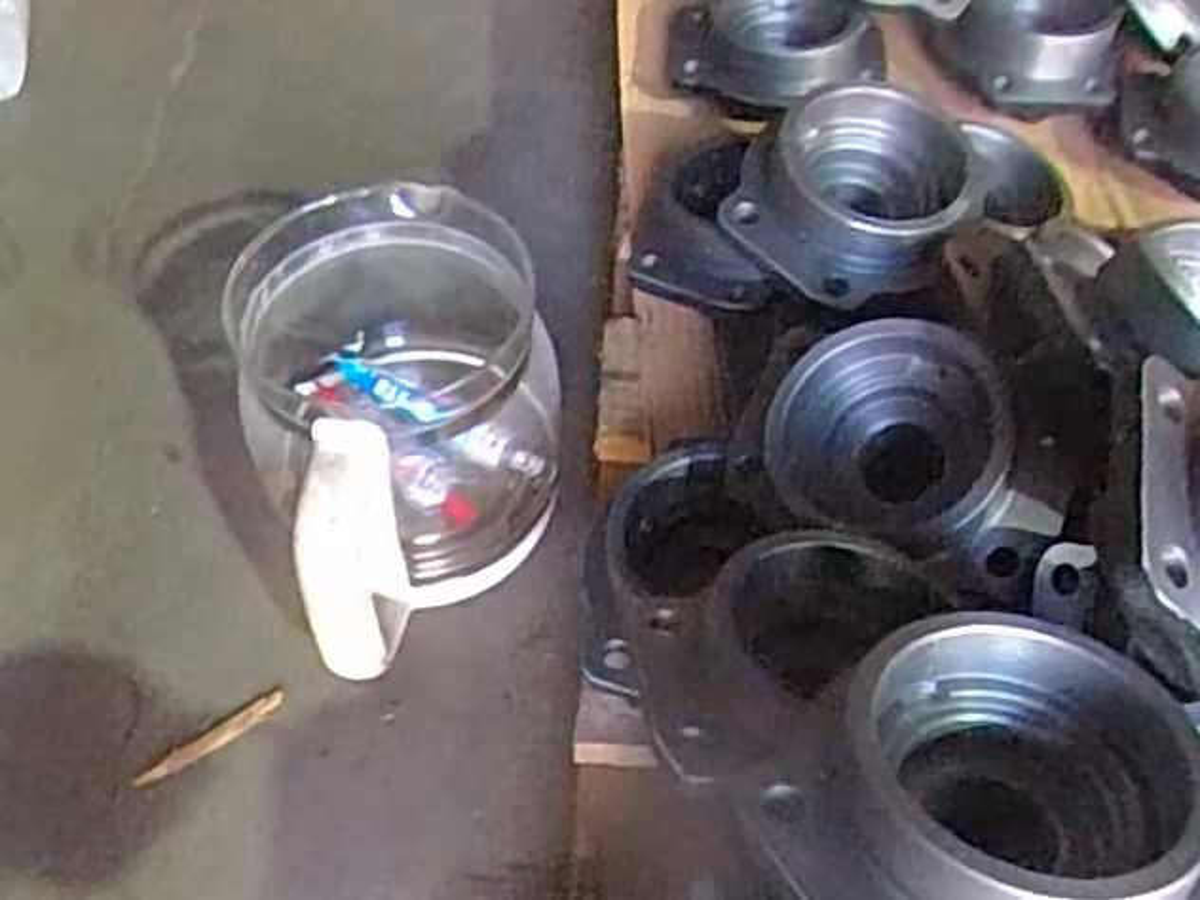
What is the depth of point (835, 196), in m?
0.483
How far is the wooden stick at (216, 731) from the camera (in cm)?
58.7
